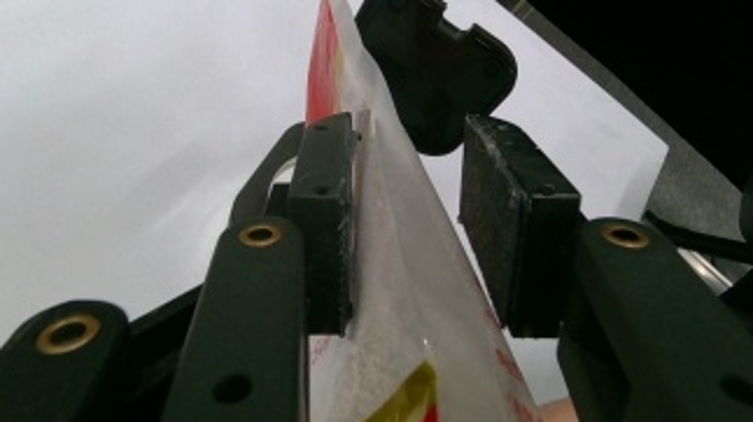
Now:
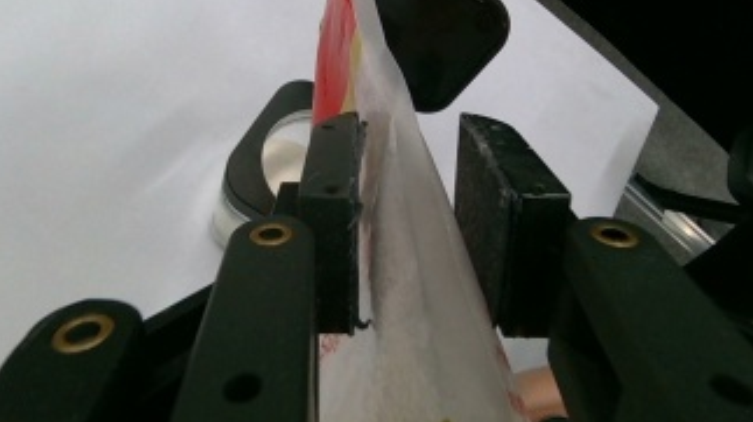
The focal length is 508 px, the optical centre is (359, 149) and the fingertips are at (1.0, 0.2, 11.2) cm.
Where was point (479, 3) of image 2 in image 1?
[486, 49]
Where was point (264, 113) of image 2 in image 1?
[270, 155]
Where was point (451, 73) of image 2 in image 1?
[458, 116]
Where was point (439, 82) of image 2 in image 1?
[446, 125]
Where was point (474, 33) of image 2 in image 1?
[481, 78]
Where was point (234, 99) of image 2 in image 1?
[242, 137]
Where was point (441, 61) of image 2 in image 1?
[448, 103]
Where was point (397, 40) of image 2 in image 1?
[400, 79]
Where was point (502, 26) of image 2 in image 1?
[509, 72]
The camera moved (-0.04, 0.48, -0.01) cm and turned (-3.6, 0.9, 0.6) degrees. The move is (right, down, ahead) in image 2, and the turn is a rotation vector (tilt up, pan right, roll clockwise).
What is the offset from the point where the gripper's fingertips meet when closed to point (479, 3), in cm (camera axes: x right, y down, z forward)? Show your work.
Same point in image 1: (486, 49)
Lens distortion: small
With the camera's turn undone = (486, 49) rotated by (3.6, -0.9, -0.6) degrees = (478, 15)
Disparity in y = 15 − 3 = 12 px
Pixels from centre = 15 − 149 = -134 px
Depth = (focal length × move down − pixels from centre × move ahead) ÷ disparity = (508 × 0.48 − (-134) × (-0.01)) ÷ 12 = (243.84 − 1.34) ÷ 12 = 242.5 ÷ 12 = 20.2 cm
Right of the camera = (x − centre x) × depth ÷ focal length = (479 − 359) × 20.2 ÷ 508 = 4.8 cm
Down from the camera = (y − centre y) × depth ÷ focal length = (3 − 149) × 20.2 ÷ 508 = -5.8 cm
From the fingertips = (right, down, depth) − fingertips = (4.8, -5.8, 20.2) − (1.0, 0.2, 11.2) = (3.8, -6.0, 9.0) cm
Would the fingertips close on that exact spot? no
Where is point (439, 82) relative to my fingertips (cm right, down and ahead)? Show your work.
Same point in image 1: (446, 125)
Lens distortion: small
With the camera's turn undone = (446, 125) rotated by (3.6, -0.9, -0.6) degrees = (438, 92)
Disparity in y = 92 − 82 = 10 px
Pixels from centre = 92 − 149 = -57 px
Depth = (focal length × move down − pixels from centre × move ahead) ÷ disparity = (508 × 0.48 − (-57) × (-0.01)) ÷ 10 = (243.84 − 0.57) ÷ 10 = 243.27 ÷ 10 = 24.3 cm
Right of the camera = (x − centre x) × depth ÷ focal length = (439 − 359) × 24.3 ÷ 508 = 3.8 cm
Down from the camera = (y − centre y) × depth ÷ focal length = (82 − 149) × 24.3 ÷ 508 = -3.2 cm
From the fingertips = (right, down, depth) − fingertips = (3.8, -3.2, 24.3) − (1.0, 0.2, 11.2) = (2.8, -3.4, 13.1) cm
Would the fingertips close on that exact spot? no
